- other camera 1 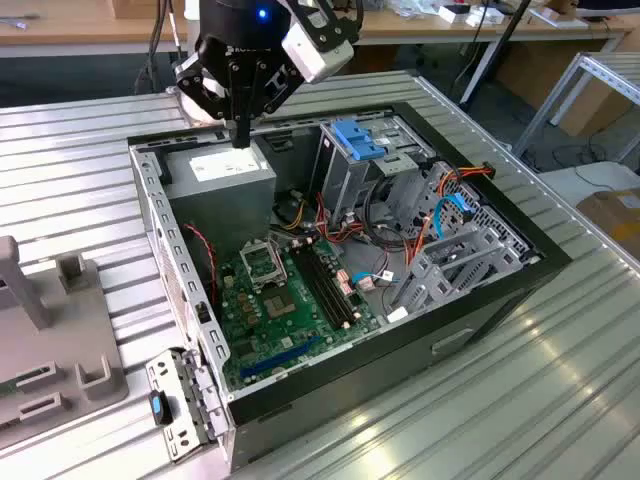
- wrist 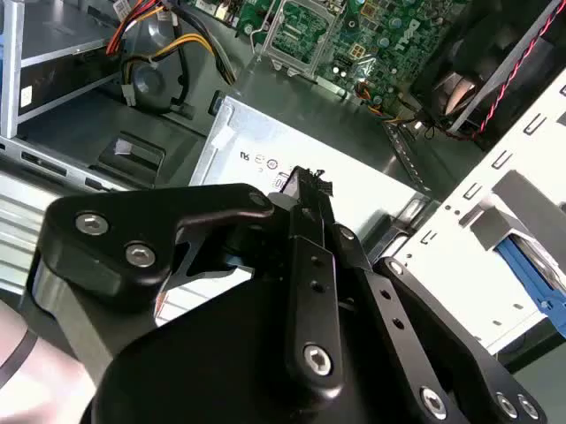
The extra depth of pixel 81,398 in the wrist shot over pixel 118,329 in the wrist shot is 0.335 m.
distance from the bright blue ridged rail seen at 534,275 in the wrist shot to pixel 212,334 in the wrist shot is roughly 0.360 m
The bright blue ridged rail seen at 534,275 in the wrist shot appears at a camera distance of 0.324 m.
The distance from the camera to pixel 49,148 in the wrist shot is 0.213 m.
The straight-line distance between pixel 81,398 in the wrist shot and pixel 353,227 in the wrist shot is 0.387 m.
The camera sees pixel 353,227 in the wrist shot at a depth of 0.232 m.
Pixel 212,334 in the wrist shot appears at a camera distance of 0.068 m.
